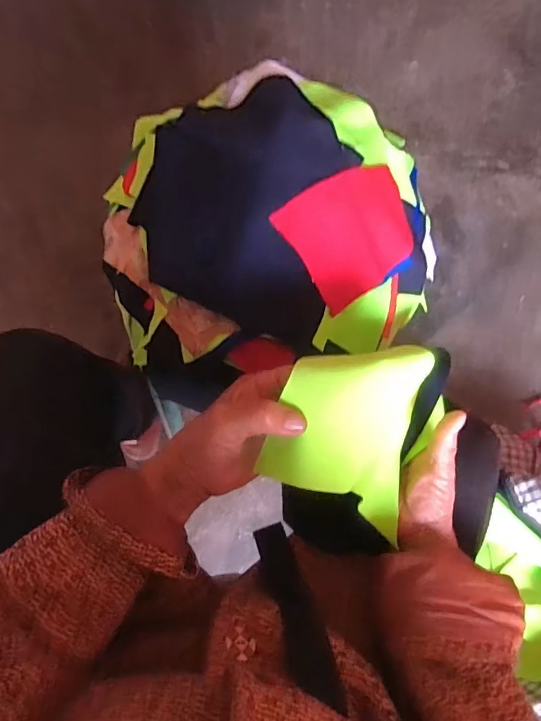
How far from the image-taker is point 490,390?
0.926m

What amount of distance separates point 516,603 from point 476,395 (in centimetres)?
61.0

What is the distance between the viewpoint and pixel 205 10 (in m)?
1.214

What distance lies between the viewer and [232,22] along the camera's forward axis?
1.197m

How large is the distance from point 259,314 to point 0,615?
29.7 cm

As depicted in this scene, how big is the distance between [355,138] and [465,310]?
23.14 inches

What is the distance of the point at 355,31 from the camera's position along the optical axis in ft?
3.879

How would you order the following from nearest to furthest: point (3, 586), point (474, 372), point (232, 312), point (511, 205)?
point (3, 586)
point (232, 312)
point (474, 372)
point (511, 205)

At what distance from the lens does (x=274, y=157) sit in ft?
1.448

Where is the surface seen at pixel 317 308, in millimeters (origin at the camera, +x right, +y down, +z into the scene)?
(41, -36, 435)

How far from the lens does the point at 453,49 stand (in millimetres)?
1175

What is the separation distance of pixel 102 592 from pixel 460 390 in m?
0.805

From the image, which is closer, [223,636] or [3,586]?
[3,586]

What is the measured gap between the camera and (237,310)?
42.5 cm

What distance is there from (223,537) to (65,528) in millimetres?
536

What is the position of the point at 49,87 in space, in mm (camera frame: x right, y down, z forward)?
(-447, -518, 1117)

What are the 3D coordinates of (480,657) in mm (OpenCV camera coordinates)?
(157, 224, 316)

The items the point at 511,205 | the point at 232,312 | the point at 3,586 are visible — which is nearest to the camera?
the point at 3,586

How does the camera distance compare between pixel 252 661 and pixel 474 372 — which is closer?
pixel 252 661

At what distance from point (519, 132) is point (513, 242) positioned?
249mm

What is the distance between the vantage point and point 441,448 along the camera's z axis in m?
0.364

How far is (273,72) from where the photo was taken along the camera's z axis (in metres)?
0.519
